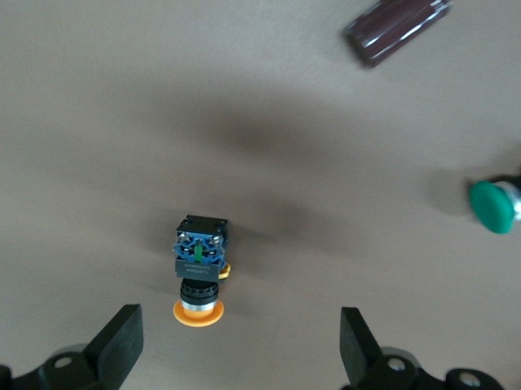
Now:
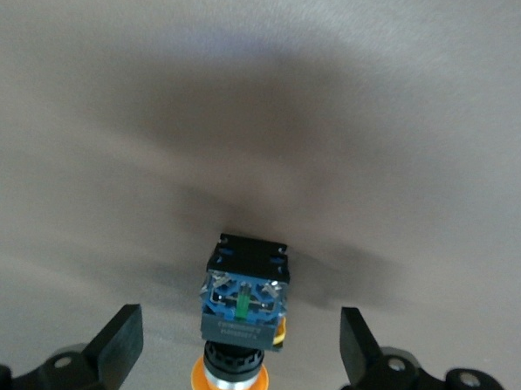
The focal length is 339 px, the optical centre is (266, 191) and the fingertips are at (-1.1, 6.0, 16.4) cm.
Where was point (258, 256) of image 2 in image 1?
[208, 224]
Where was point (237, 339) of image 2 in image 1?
[197, 275]
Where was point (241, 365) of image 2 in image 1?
[201, 293]
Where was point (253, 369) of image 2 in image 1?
[210, 296]
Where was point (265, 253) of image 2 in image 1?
[212, 223]
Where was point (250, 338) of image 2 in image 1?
[204, 273]
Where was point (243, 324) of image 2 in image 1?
[199, 265]
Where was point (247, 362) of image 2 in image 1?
[205, 291]
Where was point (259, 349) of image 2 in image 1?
[215, 282]
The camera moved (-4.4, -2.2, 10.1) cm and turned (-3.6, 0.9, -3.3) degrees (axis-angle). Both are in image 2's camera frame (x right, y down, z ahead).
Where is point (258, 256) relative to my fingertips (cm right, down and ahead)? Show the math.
In image 1: (208, 224)
Lens distortion: small
Corrected for the turn = (208, 224) rotated by (3.6, -0.9, 3.3) degrees = (202, 199)
Parallax in y = 199 - 256 = -57 px
Pixels from centre = 199 - 191 = 8 px
Depth = (focal length * move down - pixels from centre * move ahead) / parallax = (339 * (-2.2) - 8 * 10.1) / (-57) = (-745.8 - 80.8) / (-57) = -826.6 / (-57) = 14.5 cm
Right of the camera = (x - centre x) * depth / focal length = (258 - 266) * 14.5 / 339 = -0.3 cm
Down from the camera = (y - centre y) * depth / focal length = (256 - 191) * 14.5 / 339 = 2.8 cm
Offset = (right, down, depth) - fingertips = (-0.3, 2.8, 14.5) - (-1.1, 6.0, 16.4) = (0.8, -3.2, -1.9) cm
Is that point where the fingertips would close? no
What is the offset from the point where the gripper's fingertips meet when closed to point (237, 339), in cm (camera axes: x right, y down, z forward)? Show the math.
In image 1: (197, 275)
Lens distortion: small
Corrected for the turn = (197, 275) rotated by (3.6, -0.9, 3.3) degrees = (188, 249)
Parallax in y = 249 - 339 = -90 px
Pixels from centre = 249 - 191 = 58 px
Depth = (focal length * move down - pixels from centre * move ahead) / parallax = (339 * (-2.2) - 58 * 10.1) / (-90) = (-745.8 - 585.8) / (-90) = -1331.6 / (-90) = 14.8 cm
Right of the camera = (x - centre x) * depth / focal length = (237 - 266) * 14.8 / 339 = -1.3 cm
Down from the camera = (y - centre y) * depth / focal length = (339 - 191) * 14.8 / 339 = 6.5 cm
Offset = (right, down, depth) - fingertips = (-1.3, 6.5, 14.8) - (-1.1, 6.0, 16.4) = (-0.2, 0.5, -1.6) cm
Is that point where the fingertips would close? yes
